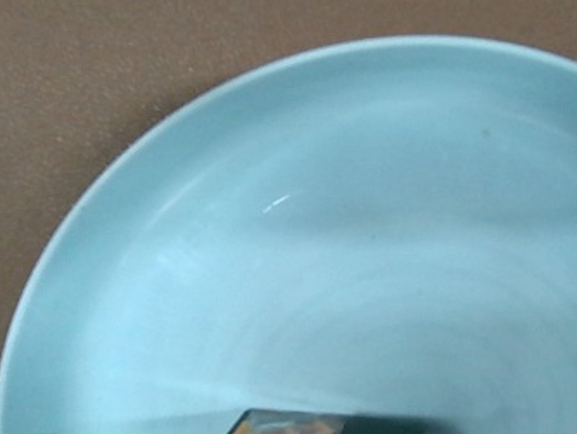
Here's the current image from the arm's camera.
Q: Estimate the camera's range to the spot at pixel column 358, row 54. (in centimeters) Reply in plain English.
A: The spot at pixel column 358, row 54 appears at a camera distance of 13.9 cm.
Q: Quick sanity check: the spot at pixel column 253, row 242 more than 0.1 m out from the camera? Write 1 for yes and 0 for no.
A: 1
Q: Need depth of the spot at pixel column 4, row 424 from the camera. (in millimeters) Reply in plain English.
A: Along the camera's viewing axis, the spot at pixel column 4, row 424 is 150 mm out.
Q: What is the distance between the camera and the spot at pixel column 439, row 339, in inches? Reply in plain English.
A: In camera coordinates, the spot at pixel column 439, row 339 has a depth of 6.1 in.
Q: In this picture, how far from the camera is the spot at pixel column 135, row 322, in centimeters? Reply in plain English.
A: The camera is separated from the spot at pixel column 135, row 322 by 15.9 cm.
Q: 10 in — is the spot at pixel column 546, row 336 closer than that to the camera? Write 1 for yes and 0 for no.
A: 1
